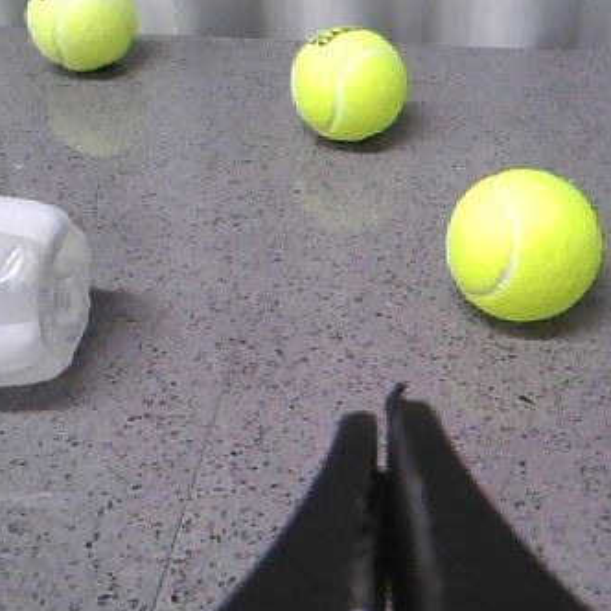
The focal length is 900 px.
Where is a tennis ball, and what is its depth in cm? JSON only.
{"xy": [527, 243], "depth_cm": 36.8}
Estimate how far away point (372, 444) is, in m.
0.102
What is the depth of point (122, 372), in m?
0.374
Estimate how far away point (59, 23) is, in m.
0.575
